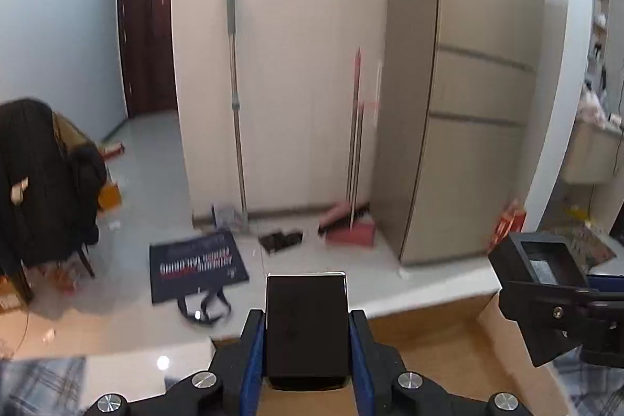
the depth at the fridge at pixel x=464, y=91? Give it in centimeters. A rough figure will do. 97 centimeters
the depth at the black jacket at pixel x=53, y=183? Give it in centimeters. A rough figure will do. 87 centimeters
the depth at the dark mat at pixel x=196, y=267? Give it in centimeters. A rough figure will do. 139 centimeters
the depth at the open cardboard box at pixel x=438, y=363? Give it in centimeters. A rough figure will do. 23 centimeters
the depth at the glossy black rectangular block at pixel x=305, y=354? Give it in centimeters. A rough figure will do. 10 centimeters
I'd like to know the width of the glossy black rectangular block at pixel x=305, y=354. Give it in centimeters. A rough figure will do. 3 centimeters
